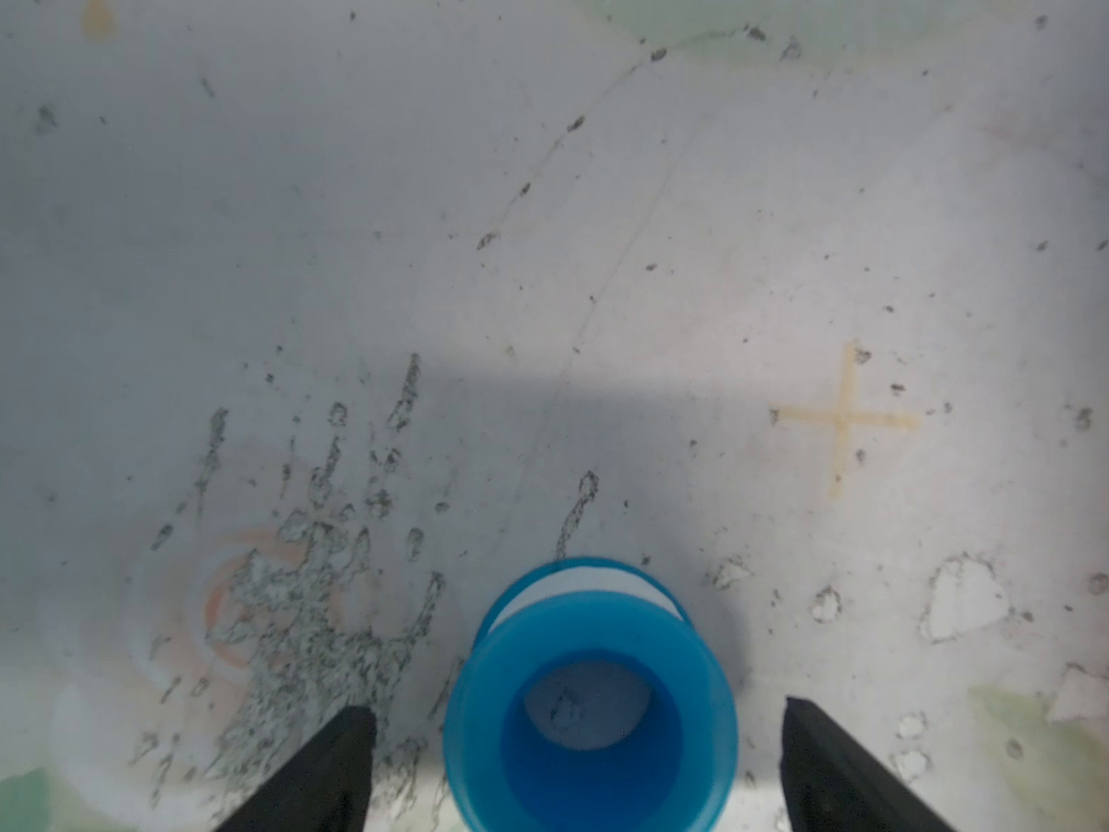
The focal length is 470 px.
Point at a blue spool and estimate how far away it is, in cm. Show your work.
Position in the image: (590, 627)
Opposite edges: (450, 694), (732, 694)
Span in pixels = 732 - 450 = 282 px
True span ≈ 5.2 cm
Depth = focal length · true span / span in pixels = 470 · 5.2 / 282 = 8.7 cm
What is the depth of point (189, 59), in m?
0.100
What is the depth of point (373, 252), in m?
0.102
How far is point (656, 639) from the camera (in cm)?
8.5
